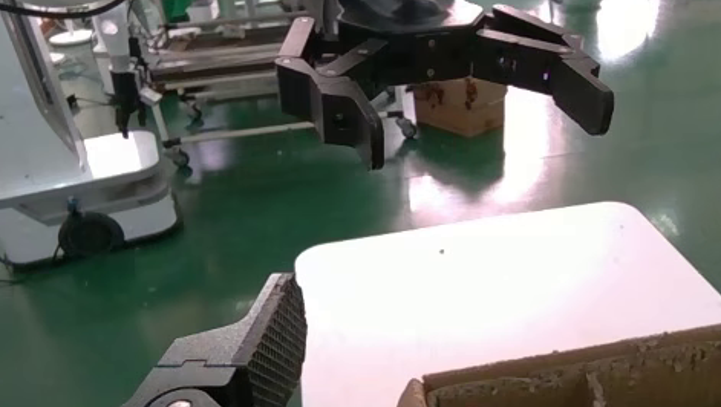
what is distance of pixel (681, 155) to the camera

289 cm

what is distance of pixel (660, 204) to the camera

256 cm

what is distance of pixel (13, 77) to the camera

235 cm

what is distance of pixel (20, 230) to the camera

258 cm

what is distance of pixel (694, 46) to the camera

417 cm

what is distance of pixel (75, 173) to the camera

254 cm

